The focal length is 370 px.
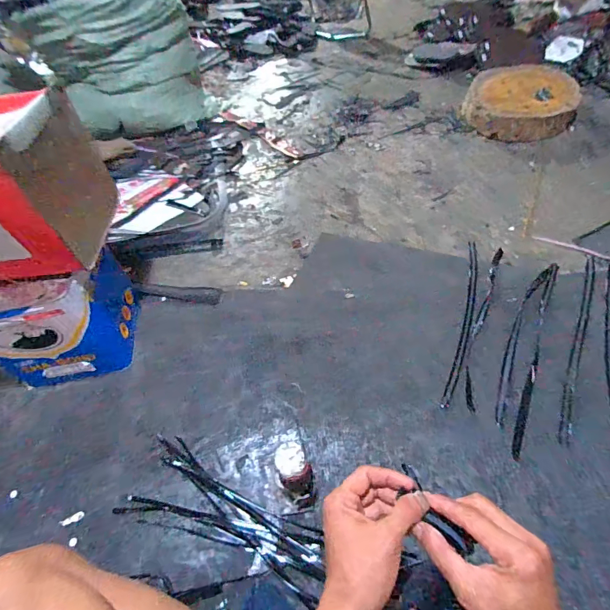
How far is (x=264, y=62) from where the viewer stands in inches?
73.08

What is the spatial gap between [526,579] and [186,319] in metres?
0.77

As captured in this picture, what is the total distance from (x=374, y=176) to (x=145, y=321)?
0.83 m

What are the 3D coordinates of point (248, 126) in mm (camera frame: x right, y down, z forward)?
(-227, -708, 1455)

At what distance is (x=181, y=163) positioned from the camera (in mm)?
1320

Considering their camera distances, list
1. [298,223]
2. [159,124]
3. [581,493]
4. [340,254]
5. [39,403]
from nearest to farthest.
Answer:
[581,493], [39,403], [340,254], [298,223], [159,124]

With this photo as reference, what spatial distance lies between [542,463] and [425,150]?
39.80 inches

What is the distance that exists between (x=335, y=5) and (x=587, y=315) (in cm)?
222.6

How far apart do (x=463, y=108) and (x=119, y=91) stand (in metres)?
1.23

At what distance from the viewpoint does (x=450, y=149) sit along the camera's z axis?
4.089ft

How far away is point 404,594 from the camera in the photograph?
1.689 feet

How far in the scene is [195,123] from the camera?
146.8cm

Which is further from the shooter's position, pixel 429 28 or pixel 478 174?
pixel 429 28

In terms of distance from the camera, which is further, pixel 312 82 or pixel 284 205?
pixel 312 82

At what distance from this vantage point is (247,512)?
651 mm

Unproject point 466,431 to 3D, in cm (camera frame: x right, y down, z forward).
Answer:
(30.2, 23.6, 70.5)

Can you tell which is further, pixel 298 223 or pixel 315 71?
pixel 315 71

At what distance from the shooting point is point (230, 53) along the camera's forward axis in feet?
6.22

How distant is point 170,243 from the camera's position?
102.2 centimetres

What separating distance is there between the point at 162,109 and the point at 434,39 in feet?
4.14

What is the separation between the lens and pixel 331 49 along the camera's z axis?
6.306ft

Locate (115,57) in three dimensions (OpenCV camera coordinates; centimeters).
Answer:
(-65.7, -85.5, 125.5)

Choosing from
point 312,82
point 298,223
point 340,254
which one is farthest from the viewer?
point 312,82
